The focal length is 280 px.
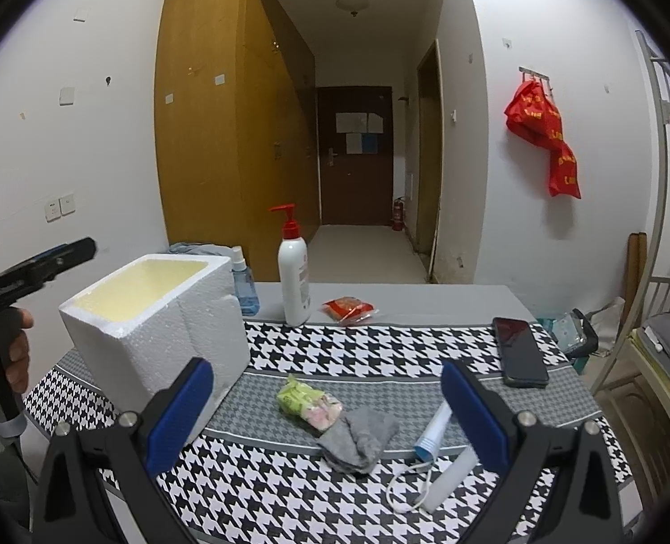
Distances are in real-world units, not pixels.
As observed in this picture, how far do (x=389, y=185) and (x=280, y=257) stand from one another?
3.643 metres

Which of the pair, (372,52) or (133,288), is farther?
(372,52)

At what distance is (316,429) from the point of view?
273 millimetres

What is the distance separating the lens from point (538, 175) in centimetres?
107.4

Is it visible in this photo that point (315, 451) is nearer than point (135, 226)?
Yes

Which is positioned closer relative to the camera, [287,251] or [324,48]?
[287,251]

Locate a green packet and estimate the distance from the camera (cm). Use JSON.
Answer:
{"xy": [308, 402], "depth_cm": 27.3}

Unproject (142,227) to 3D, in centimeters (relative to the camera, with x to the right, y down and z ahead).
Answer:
(-112.5, -27.3, 131.3)

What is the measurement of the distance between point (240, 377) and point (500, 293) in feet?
1.810

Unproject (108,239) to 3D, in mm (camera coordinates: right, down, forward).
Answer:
(-1153, -179, 1046)

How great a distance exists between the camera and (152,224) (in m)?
1.405

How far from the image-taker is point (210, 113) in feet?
4.039

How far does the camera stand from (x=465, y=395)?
85mm

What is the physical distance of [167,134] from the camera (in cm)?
128.9

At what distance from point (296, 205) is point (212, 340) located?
2530mm

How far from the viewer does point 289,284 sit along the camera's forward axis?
0.429m

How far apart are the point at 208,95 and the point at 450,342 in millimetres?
1619

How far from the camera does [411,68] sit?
98.69 inches

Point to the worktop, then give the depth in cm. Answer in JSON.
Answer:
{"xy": [392, 348], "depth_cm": 39.9}

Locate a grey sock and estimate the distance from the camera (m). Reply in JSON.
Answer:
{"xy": [356, 440], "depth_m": 0.228}
